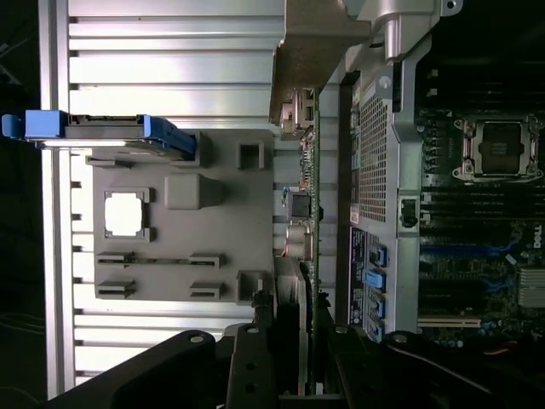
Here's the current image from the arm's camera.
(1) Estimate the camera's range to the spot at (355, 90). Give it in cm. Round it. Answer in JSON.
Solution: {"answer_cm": 36}
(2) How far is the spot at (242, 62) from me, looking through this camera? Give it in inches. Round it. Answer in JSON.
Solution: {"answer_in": 16}
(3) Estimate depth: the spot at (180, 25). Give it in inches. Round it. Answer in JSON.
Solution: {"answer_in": 16}
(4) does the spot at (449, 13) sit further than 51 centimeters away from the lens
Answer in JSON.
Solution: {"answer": false}
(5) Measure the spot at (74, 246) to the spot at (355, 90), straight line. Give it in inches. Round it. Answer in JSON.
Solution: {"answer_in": 15}
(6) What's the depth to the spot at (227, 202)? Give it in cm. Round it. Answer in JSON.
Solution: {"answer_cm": 40}
